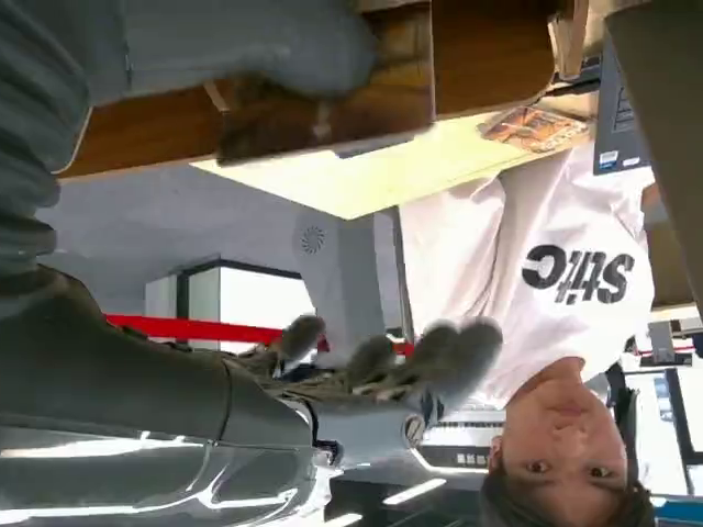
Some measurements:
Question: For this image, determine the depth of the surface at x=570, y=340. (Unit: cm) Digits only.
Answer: 62.6

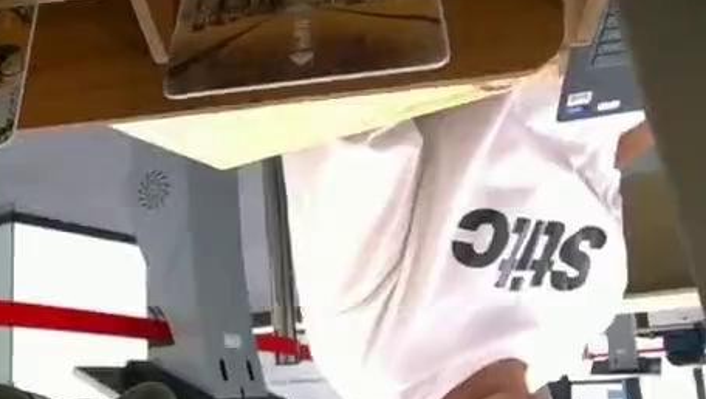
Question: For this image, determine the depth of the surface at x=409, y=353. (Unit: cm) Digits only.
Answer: 69.1

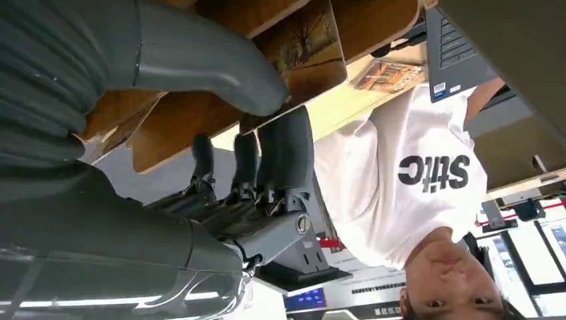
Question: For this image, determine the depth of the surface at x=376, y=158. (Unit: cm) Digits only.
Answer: 54.9

